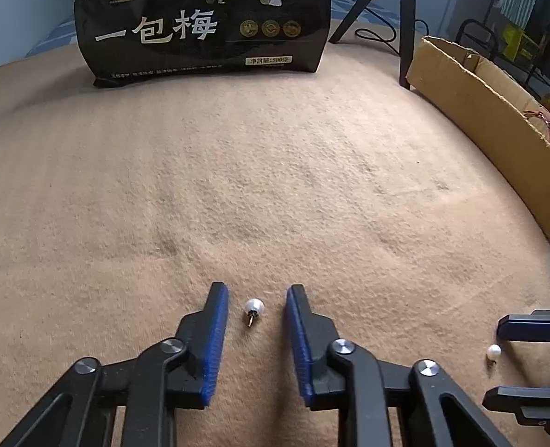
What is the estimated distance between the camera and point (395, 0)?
1299mm

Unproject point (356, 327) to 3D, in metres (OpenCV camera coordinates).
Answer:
(0.038, 0.048, 0.123)

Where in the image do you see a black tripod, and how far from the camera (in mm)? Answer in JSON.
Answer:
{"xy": [408, 12], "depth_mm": 242}

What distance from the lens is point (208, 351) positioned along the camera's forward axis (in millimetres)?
75

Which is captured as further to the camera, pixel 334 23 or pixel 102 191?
pixel 334 23

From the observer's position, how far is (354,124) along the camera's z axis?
0.698ft

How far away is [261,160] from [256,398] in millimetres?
134

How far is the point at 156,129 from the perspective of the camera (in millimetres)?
183

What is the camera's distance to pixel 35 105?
0.635ft

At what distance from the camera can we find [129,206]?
0.144 metres

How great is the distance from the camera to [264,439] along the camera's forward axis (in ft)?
0.298

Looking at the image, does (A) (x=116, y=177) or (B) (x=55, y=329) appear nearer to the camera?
(B) (x=55, y=329)

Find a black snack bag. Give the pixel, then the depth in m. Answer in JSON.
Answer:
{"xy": [203, 6], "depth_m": 0.191}

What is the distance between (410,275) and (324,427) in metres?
0.089

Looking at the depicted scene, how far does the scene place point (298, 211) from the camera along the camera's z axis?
15.6 cm

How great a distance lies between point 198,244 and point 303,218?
57mm

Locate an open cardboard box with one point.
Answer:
(499, 122)

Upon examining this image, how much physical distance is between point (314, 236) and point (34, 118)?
26.6 cm

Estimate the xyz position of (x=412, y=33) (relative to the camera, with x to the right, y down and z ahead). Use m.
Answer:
(0.170, -0.225, 0.257)
